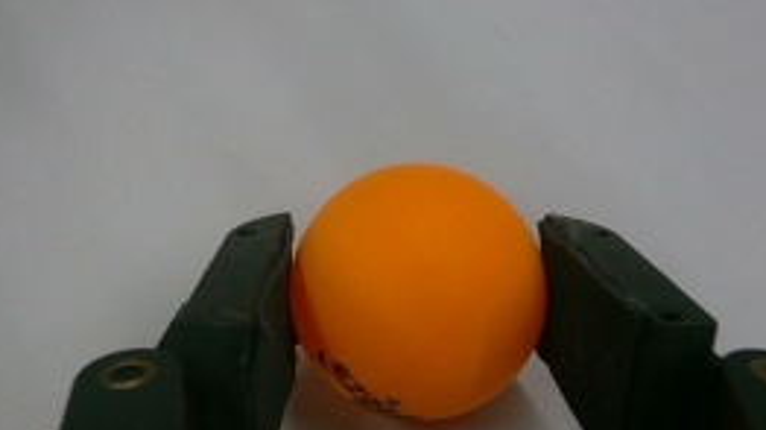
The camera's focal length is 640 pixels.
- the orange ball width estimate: 3.2 centimeters.
